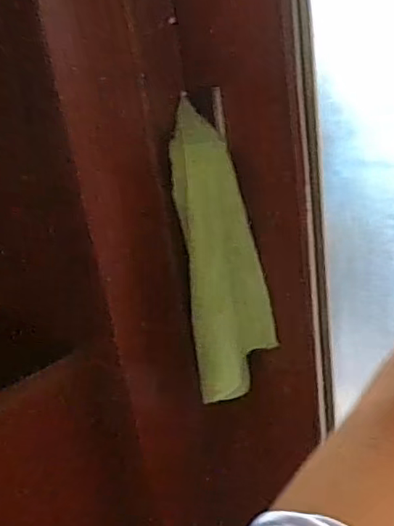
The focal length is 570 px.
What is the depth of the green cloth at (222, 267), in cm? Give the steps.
Edge pixels: (182, 93), (226, 401)
Real size ≈ 32.4 cm
Apparent size = √((226 − 182)² + (401 − 93)²) = 311 px
Depth = focal length × real size / apparent size = 570 × 32.4 / 311 = 59.4 cm
